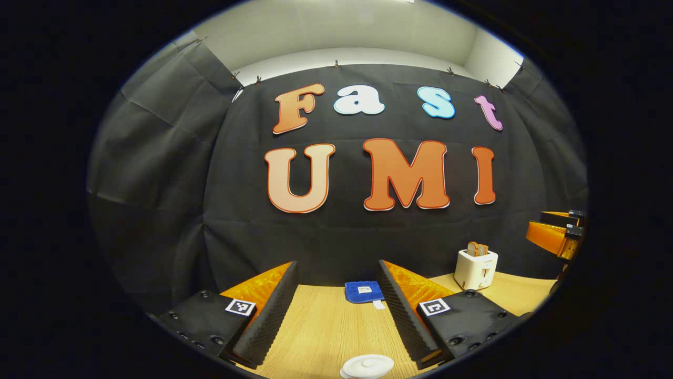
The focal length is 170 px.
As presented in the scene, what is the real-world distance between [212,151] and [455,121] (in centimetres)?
122.2

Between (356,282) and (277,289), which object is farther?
(356,282)

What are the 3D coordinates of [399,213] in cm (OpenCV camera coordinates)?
(23.3, 8.8, 58.7)

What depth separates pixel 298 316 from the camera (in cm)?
39.2

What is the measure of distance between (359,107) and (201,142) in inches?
31.35

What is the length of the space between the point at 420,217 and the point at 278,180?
23.06 inches

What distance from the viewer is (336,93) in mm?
731

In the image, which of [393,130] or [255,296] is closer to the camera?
[255,296]

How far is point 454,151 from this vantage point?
0.573 metres

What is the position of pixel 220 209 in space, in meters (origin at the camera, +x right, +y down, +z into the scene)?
(-0.533, 0.088, 0.637)

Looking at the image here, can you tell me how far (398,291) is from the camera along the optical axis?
0.090 m

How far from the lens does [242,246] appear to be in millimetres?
639

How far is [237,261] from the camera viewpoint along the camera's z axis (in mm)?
631

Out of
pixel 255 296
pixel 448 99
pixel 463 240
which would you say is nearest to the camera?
pixel 255 296

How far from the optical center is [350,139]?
25.65 inches

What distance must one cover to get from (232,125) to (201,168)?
326mm

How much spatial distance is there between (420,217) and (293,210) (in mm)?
494

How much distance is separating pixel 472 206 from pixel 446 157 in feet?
0.840

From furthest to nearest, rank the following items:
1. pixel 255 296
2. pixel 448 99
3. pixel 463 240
pixel 448 99 > pixel 463 240 > pixel 255 296

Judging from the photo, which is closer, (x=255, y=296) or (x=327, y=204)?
(x=255, y=296)

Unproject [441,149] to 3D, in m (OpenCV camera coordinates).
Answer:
(0.430, -0.198, 0.572)

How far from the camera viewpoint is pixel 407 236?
1.916 feet

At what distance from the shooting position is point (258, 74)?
0.922m
